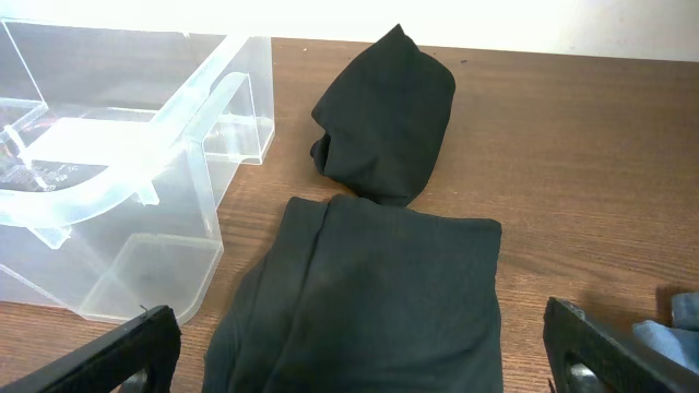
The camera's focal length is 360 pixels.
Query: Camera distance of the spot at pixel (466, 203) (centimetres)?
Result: 31.6 centimetres.
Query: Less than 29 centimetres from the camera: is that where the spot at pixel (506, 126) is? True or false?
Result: False.
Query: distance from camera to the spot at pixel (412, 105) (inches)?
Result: 13.3 inches.
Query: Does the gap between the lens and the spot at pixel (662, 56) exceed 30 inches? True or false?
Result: False.
